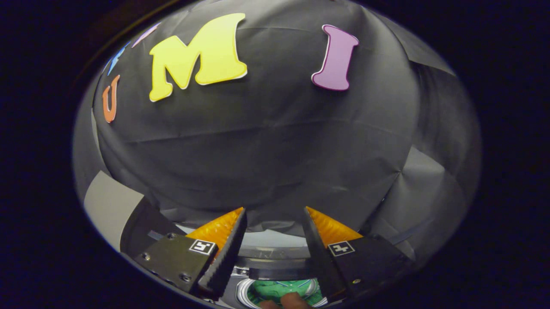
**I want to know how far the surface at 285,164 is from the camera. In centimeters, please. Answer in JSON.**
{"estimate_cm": 54.0}

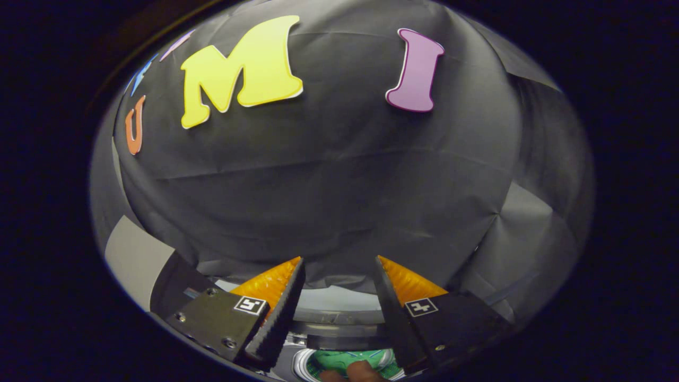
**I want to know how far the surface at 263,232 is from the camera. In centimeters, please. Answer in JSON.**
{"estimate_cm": 57.0}

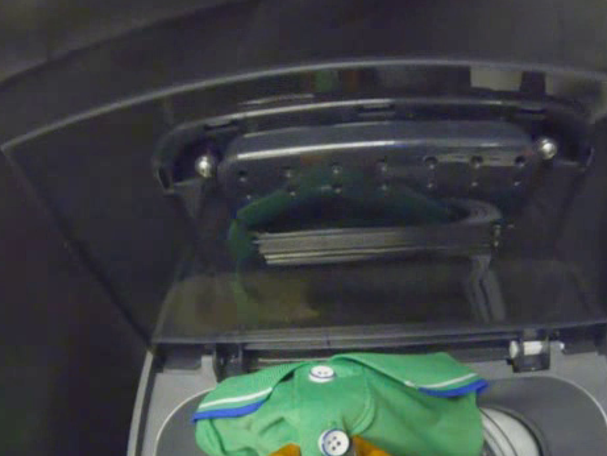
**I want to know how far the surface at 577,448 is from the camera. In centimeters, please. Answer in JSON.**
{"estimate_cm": 21.4}

